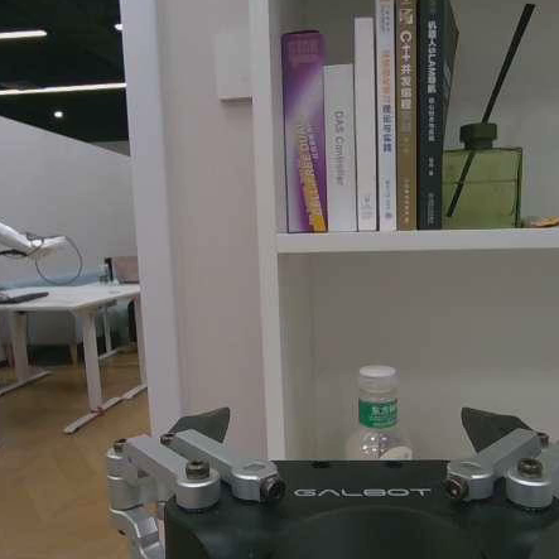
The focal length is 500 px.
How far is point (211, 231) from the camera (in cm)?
72.8
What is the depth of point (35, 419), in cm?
300.4
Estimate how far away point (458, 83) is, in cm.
65.6
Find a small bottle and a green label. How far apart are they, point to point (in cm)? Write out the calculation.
Small bottle: at (488, 205), depth ≈ 55.4 cm
Green label: at (379, 415), depth ≈ 50.2 cm
Difference across the image ≈ 25.8 cm
Depth difference = 55.4 - 50.2 = 5.2 cm
Distance = √(difference across the image² + depth difference²) = √(25.8² + 5.2²) = 26.3 cm
